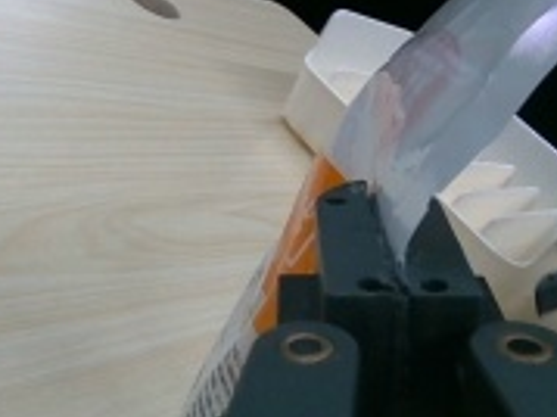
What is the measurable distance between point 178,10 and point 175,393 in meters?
0.421

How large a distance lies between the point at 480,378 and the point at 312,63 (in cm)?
44.5

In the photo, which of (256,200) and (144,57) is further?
(144,57)

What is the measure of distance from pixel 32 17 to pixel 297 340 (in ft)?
1.396

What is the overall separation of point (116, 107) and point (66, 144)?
0.209 feet

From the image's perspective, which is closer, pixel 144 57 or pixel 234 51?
pixel 144 57

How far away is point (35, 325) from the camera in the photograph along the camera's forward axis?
25.5cm

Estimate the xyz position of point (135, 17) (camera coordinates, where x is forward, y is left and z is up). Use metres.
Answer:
(0.533, 0.111, 0.150)

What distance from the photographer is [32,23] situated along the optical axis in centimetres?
43.8

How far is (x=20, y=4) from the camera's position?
44.8 centimetres

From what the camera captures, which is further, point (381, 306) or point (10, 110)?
point (10, 110)

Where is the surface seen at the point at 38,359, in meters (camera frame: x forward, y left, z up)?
(0.244, 0.084, -0.053)

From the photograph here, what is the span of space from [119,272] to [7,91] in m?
0.132

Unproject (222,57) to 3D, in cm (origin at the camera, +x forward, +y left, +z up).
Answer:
(56.4, 4.6, 12.6)

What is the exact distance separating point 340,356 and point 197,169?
1.110 feet

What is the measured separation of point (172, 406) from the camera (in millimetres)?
258

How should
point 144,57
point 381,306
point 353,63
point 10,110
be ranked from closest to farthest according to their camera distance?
point 381,306
point 10,110
point 144,57
point 353,63

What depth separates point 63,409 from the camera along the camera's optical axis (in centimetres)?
23.3

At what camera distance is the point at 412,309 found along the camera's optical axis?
0.264 ft

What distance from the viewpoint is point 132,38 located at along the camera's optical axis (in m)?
0.499

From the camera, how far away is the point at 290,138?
507 millimetres

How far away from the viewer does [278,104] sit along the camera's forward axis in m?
0.547

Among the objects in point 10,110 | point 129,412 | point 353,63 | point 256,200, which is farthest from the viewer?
point 353,63
